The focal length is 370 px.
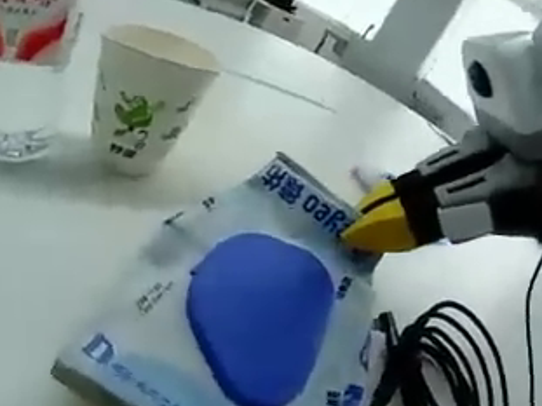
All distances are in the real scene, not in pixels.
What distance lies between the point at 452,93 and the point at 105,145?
9.945 feet

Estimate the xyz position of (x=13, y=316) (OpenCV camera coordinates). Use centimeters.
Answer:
(-10.0, 4.2, 11.3)

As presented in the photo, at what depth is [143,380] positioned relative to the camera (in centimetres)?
10.4

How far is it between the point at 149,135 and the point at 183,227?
0.059m

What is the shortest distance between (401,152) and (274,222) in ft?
1.721

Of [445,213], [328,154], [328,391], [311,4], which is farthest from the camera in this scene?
[311,4]

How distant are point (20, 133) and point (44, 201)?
43 millimetres

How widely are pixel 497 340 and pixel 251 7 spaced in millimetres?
3329

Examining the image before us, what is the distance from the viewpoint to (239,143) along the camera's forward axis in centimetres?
32.6

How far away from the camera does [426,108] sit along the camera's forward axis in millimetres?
2606

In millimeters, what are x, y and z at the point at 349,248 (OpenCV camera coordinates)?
(52, 28, 239)

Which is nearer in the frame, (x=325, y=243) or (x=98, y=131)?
(x=98, y=131)

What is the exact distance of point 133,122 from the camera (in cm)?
19.1

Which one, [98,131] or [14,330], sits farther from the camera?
[98,131]

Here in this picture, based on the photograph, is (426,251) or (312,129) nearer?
(426,251)

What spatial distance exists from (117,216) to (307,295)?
111 millimetres

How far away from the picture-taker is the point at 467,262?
44.2 centimetres

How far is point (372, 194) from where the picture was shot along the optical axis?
0.247 meters

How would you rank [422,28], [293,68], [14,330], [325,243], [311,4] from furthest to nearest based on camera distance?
[311,4] > [422,28] > [293,68] > [325,243] > [14,330]

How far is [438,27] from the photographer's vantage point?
101.96 inches

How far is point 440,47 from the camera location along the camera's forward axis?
104.14 inches

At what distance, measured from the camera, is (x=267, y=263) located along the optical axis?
0.640 feet

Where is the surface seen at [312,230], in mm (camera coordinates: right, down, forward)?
(28, 18, 241)
